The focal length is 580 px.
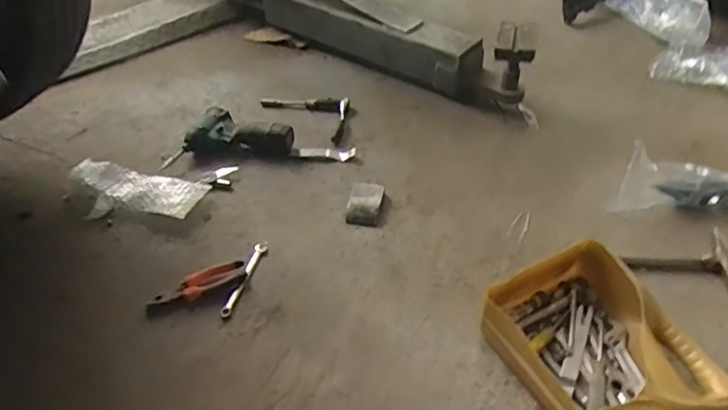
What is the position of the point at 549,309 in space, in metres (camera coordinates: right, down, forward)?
(0.278, 0.156, 0.870)

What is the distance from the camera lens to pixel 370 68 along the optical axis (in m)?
1.46

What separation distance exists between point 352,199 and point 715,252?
23.75 inches

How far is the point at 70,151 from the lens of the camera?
1.25 meters

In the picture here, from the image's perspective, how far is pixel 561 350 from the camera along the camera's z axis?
813mm

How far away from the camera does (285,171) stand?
1.15 metres

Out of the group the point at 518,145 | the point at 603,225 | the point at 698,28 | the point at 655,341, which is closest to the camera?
the point at 655,341

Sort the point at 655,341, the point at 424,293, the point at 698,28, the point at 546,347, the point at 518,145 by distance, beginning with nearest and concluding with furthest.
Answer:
the point at 655,341, the point at 546,347, the point at 424,293, the point at 518,145, the point at 698,28

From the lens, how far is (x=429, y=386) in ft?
2.60

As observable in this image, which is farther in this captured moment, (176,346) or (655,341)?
(176,346)

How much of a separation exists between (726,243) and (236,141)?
890 millimetres

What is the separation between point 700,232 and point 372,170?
0.59 meters

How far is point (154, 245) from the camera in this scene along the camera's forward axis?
986 millimetres

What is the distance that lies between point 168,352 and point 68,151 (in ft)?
2.10

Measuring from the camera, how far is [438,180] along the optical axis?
1140 millimetres

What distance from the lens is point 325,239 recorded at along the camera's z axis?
3.287ft

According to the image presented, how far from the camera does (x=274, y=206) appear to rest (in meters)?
1.07

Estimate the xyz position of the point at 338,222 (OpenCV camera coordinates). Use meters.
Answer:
(-0.045, 0.031, 1.030)

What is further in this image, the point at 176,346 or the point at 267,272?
the point at 267,272

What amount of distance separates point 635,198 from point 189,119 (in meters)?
0.95

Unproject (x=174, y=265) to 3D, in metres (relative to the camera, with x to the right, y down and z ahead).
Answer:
(-0.322, 0.103, 0.988)

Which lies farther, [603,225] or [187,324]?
[603,225]

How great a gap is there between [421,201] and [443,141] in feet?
0.56
